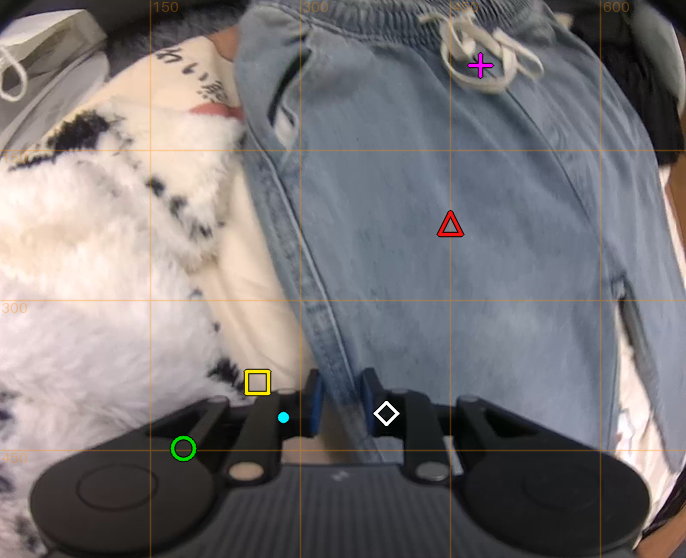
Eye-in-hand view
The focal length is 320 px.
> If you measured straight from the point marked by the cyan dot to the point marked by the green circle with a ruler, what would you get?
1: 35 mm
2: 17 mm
1
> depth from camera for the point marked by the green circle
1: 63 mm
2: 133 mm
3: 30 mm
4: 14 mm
1
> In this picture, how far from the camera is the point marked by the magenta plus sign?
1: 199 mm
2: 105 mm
1
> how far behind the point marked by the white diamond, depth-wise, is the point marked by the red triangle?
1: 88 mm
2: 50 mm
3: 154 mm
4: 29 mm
1
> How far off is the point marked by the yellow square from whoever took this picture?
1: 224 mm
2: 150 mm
2
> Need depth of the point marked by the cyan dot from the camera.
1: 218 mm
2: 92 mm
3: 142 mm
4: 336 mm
2
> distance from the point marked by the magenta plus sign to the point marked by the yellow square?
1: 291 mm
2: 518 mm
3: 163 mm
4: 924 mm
1
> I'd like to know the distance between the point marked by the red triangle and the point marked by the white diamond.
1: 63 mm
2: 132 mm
2
